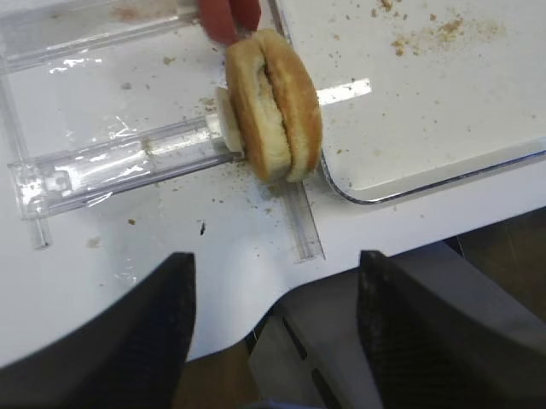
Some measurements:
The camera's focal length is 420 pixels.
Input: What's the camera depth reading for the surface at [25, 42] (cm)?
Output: About 28.9 centimeters
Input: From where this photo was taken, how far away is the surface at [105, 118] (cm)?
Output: About 29.0 centimeters
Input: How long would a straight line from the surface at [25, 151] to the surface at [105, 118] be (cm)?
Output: About 5.7 centimeters
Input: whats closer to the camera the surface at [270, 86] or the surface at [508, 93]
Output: The surface at [270, 86]
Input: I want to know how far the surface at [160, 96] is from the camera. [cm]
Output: About 29.5 centimeters
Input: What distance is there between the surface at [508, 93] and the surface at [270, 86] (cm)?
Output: About 20.2 centimeters
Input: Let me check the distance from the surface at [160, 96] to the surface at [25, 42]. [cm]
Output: About 9.8 centimeters
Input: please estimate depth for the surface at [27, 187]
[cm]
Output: About 28.2 centimeters
